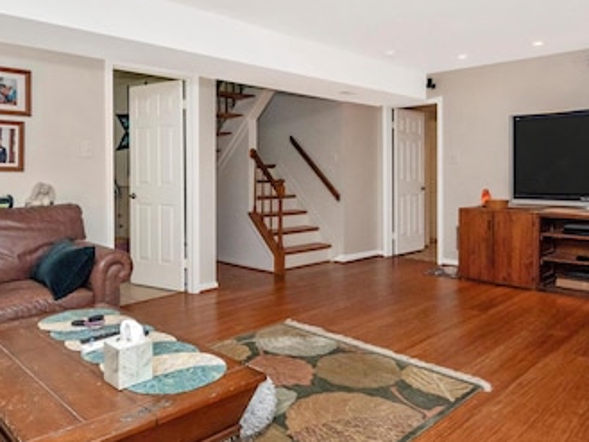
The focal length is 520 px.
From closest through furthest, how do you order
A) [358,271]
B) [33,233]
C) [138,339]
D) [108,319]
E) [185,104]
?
1. [138,339]
2. [108,319]
3. [33,233]
4. [185,104]
5. [358,271]

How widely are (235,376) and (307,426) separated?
0.77 meters

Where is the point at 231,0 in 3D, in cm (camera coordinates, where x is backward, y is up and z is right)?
(-332, 146, -41)

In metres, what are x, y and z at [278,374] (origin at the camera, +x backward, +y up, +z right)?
(-2.98, -0.85, -0.09)

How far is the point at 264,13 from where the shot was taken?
358cm

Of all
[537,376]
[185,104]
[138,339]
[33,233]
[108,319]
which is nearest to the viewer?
[138,339]

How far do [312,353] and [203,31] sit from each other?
2291 mm

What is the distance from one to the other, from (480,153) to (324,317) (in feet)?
9.11

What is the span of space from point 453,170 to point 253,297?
9.01 feet

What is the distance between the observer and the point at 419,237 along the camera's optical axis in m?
7.20

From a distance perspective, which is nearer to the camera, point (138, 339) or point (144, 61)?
point (138, 339)

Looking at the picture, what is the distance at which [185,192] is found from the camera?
4925 mm

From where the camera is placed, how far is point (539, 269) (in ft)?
15.7

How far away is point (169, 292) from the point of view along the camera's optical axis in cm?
499

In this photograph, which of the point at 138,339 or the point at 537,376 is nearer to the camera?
the point at 138,339

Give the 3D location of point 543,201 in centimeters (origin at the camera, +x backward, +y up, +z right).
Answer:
(-501, 21, 244)

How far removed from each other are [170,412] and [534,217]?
4092 millimetres

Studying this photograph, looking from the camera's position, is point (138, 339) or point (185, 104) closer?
point (138, 339)

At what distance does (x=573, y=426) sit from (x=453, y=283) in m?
2.82

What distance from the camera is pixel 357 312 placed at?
421 cm

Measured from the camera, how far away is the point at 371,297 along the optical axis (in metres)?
4.65

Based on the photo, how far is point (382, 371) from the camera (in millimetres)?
3004

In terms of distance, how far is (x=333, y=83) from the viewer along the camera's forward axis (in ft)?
15.4
